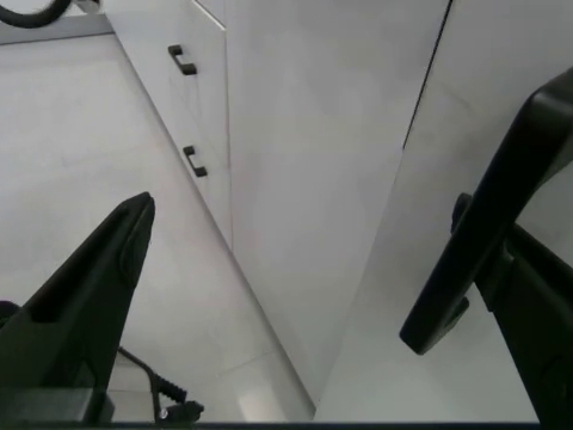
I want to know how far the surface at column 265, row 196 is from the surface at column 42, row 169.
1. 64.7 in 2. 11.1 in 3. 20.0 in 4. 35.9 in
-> 4
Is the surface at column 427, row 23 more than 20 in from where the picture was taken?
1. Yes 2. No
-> 2
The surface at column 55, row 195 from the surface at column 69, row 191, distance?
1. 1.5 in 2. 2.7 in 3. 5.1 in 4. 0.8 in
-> 1
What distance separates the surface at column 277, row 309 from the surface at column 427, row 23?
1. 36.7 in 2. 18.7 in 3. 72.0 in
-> 2
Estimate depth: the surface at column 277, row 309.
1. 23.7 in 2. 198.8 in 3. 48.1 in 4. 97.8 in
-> 1
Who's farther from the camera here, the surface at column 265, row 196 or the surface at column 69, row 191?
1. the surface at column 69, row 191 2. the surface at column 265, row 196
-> 1
